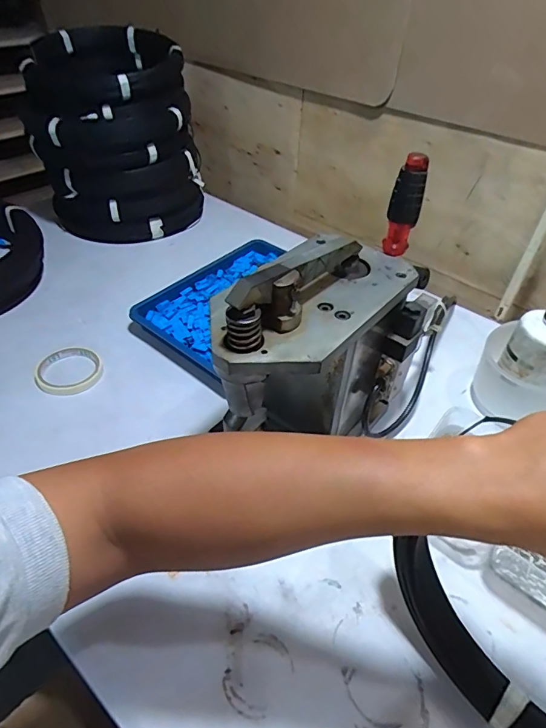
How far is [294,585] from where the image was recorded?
18.18 inches

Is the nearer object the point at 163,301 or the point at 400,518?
the point at 400,518

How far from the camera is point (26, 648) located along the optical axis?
0.513 m

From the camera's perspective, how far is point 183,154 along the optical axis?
861mm

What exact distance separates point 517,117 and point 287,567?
2.432 ft

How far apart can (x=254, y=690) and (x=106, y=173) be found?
81.6cm

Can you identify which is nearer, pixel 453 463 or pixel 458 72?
pixel 453 463

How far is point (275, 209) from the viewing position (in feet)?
3.667

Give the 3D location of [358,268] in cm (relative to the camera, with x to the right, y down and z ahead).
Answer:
(9.2, -10.3, 48.8)

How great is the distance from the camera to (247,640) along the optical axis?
42.5 cm

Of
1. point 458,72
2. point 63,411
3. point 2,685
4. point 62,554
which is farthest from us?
point 458,72

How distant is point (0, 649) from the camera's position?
0.232 meters

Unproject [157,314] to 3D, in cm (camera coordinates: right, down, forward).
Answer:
(-18.7, -8.1, 73.1)

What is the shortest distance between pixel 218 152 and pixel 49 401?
0.818 m

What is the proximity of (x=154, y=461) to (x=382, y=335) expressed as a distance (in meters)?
0.317

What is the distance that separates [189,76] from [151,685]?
45.14 inches

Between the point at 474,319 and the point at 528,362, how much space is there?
0.752ft

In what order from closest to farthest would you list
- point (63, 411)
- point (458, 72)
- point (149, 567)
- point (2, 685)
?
1. point (149, 567)
2. point (2, 685)
3. point (63, 411)
4. point (458, 72)

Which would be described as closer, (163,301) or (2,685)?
(2,685)

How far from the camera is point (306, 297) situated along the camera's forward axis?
45.2cm

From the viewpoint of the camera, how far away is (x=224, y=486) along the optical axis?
0.886 ft

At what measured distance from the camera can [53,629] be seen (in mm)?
410

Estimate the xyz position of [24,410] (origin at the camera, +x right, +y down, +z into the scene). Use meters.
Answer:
(-0.339, 0.063, 0.618)
